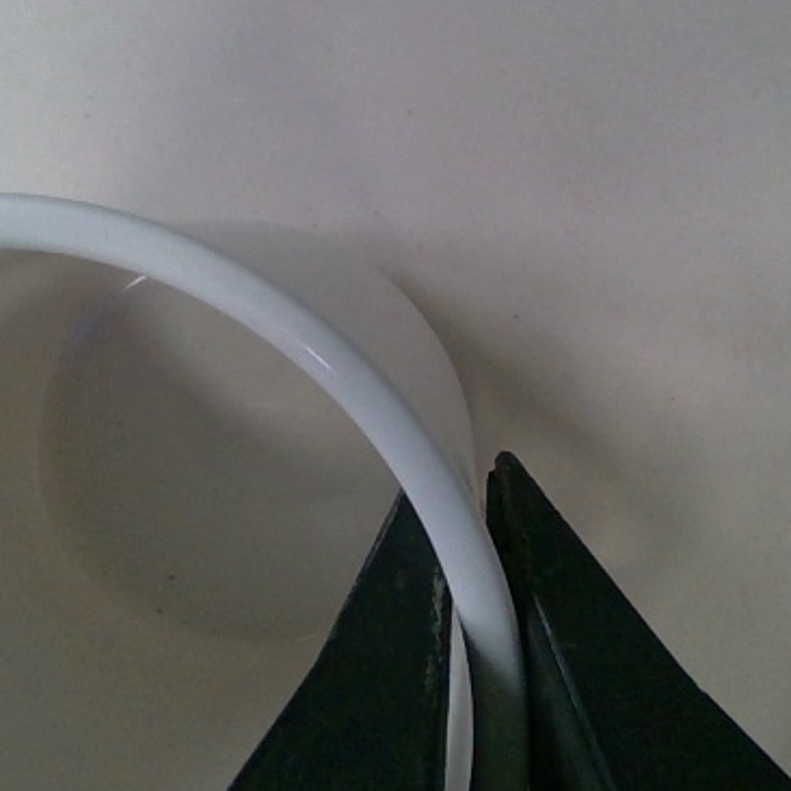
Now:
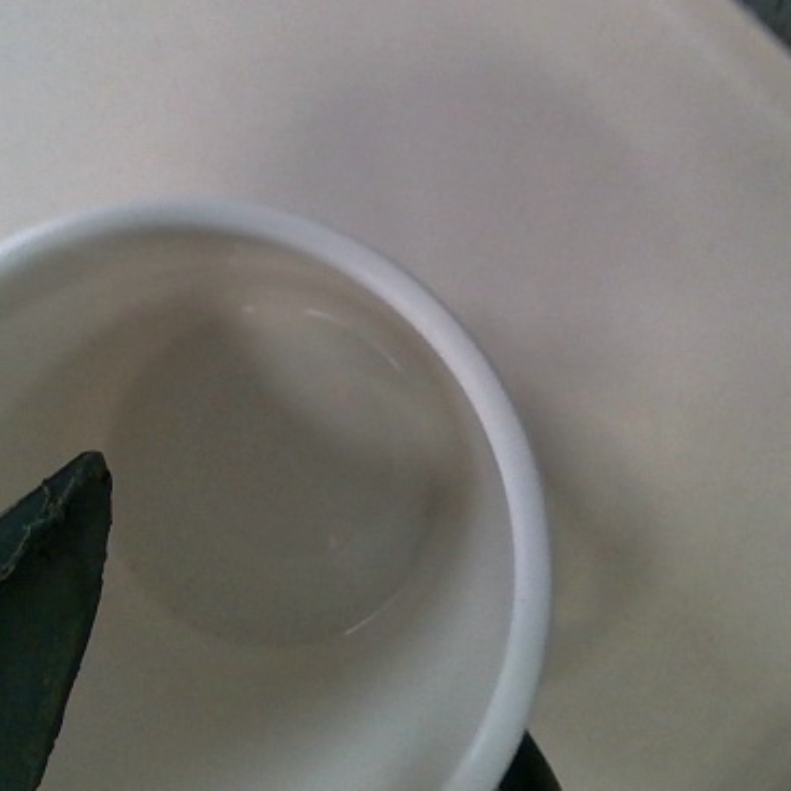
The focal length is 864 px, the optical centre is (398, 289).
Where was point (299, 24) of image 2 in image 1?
out of view
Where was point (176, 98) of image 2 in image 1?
out of view
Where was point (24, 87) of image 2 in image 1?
out of view
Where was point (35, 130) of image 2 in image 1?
out of view
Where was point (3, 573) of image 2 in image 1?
on the gripper
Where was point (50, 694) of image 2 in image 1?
on the gripper
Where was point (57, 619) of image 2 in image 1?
on the gripper
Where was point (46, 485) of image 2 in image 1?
on the gripper
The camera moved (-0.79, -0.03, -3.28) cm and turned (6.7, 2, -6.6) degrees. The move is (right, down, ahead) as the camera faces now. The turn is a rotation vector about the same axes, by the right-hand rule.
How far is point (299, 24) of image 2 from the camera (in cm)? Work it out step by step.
In image 1: out of view, so can't triangulate
Depth ≈ 20.5 cm
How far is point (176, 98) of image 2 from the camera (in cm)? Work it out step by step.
In image 1: out of view, so can't triangulate
Depth ≈ 20.2 cm
